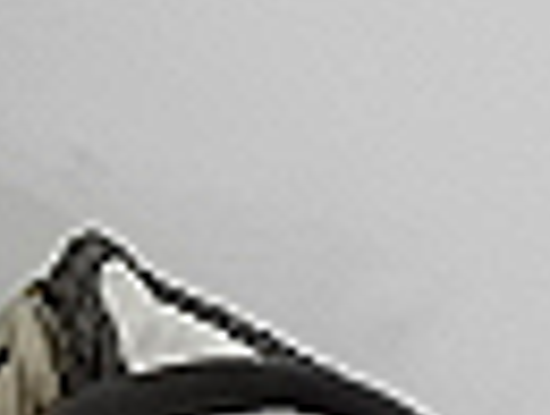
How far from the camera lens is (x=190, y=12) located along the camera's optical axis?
1.178 ft

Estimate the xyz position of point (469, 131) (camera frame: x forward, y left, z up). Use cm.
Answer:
(44.3, -11.5, 4.5)

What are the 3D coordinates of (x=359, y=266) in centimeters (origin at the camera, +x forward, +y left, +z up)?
(45.8, -5.2, -3.6)

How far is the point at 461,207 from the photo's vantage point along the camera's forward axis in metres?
0.465

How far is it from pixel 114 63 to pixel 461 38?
7.29 inches

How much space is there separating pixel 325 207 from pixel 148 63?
0.425 ft

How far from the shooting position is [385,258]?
0.462 meters

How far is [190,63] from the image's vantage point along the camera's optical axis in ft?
1.213

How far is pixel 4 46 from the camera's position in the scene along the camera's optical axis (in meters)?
0.340

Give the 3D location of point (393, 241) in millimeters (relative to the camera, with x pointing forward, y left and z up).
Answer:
(458, -73, -21)

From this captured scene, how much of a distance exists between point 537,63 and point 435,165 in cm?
8.3

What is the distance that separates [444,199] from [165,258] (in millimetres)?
172

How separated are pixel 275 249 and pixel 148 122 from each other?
0.105 meters

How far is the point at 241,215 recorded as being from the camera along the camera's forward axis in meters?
0.415

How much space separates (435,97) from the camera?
1.390ft

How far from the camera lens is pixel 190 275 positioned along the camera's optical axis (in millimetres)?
421

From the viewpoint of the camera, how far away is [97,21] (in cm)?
34.8

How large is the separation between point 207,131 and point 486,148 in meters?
0.173
